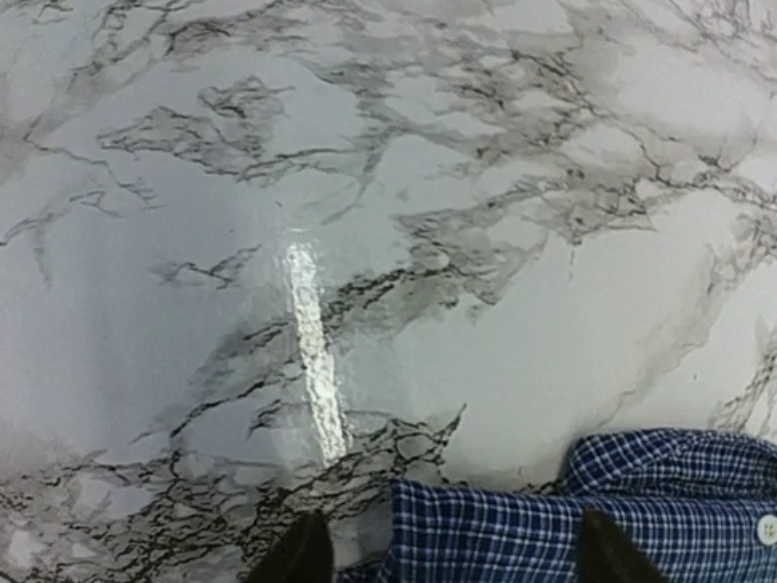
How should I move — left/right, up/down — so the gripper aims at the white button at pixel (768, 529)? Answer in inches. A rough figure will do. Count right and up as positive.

+5, -3

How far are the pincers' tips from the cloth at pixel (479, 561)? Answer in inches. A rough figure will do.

2

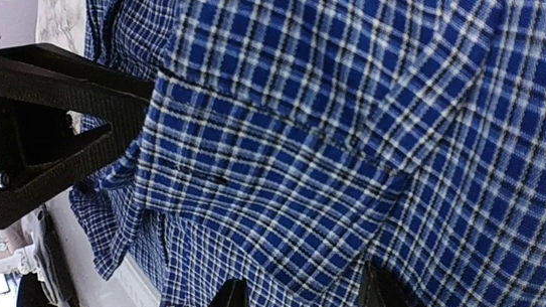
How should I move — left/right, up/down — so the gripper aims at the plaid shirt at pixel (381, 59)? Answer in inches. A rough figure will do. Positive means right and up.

+1, +3

